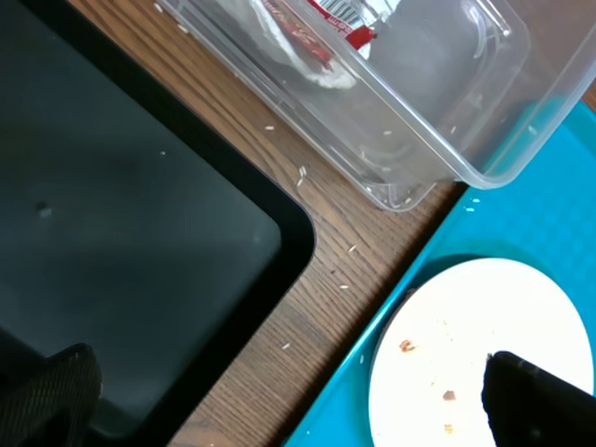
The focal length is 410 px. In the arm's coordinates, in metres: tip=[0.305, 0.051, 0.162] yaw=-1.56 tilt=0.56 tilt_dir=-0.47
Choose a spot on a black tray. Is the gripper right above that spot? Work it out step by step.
Black tray: at (97, 231)
Where the gripper would land: (217, 284)
Error right in the image ≈ -0.071 m
Error up in the image ≈ 0.033 m
Image right, in the arm's axes = (cos(yaw), sin(yaw)) = (cos(-1.56), sin(-1.56)) = (0.011, -1.000)
Image up, in the arm's axes = (-sin(yaw), cos(yaw)) = (1.000, 0.011)
Move = error right × image right + error up × image up = -0.071 × (0.011, -1.000) + 0.033 × (1.000, 0.011) = (0.032, 0.071) m
Goal = tip + move = (0.305, 0.051) + (0.032, 0.071) = (0.337, 0.122) m
Distance to move = √(0.032² + 0.071²) = 0.078 m
Lined up (within 0.02 m)? 0.078 ≥ 0.02, so no
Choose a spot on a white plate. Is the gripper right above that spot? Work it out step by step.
White plate: at (492, 308)
Where the gripper would land: (217, 284)
Error right in the image ≈ 0.202 m
Error up in the image ≈ -0.020 m
Image right, in the arm's axes = (cos(yaw), sin(yaw)) = (cos(-1.56), sin(-1.56)) = (0.011, -1.000)
Image up, in the arm's axes = (-sin(yaw), cos(yaw)) = (1.000, 0.011)
Move = error right × image right + error up × image up = 0.202 × (0.011, -1.000) + (-0.020) × (1.000, 0.011) = (-0.018, -0.202) m
Goal = tip + move = (0.305, 0.051) + (-0.018, -0.202) = (0.287, -0.151) m
Distance to move = √((-0.018)² + (-0.202)²) = 0.203 m
Lined up (within 0.02 m)? 0.203 ≥ 0.02, so no
